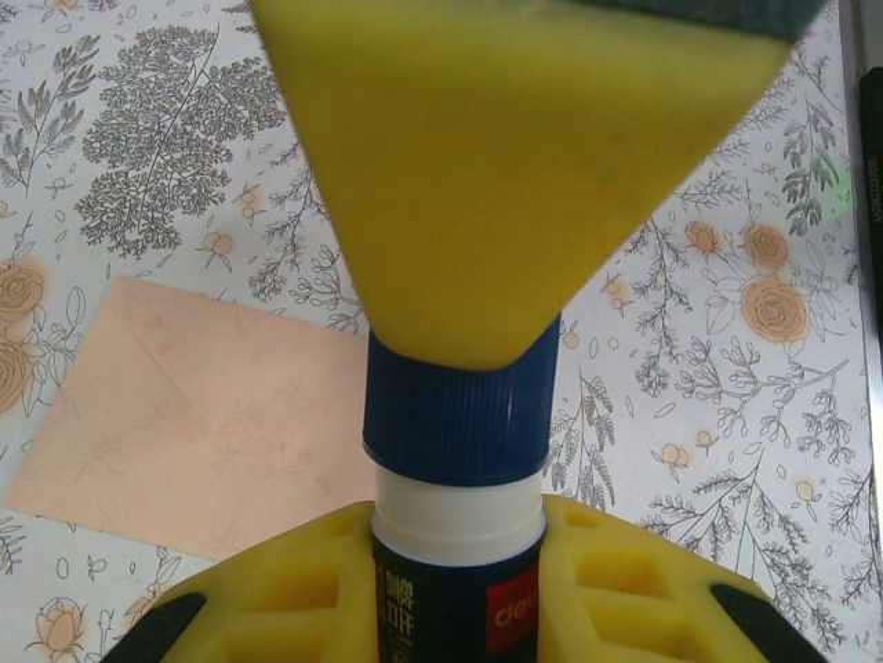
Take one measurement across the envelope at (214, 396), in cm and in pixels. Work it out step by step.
Real size ≈ 11.1 cm
Edges: (176, 548), (237, 307)
Apparent size = sqrt((237 - 176)^2 + (548 - 307)^2) = 249 px
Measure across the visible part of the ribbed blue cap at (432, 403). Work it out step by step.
Real size ≈ 2.4 cm
Edges: (366, 403), (551, 403)
Apparent size = 551 - 366 = 185 px
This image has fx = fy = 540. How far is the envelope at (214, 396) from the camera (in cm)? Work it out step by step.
Distance from the camera = focal length * real size / apparent size = 540 * 11.1 / 249 = 24.1 cm
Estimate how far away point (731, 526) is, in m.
0.25
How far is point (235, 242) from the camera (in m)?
0.28
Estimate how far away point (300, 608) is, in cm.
6.8
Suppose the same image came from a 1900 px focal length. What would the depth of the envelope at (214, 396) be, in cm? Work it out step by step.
Distance from the camera = focal length * real size / apparent size = 1900 * 11.1 / 249 = 84.7 cm
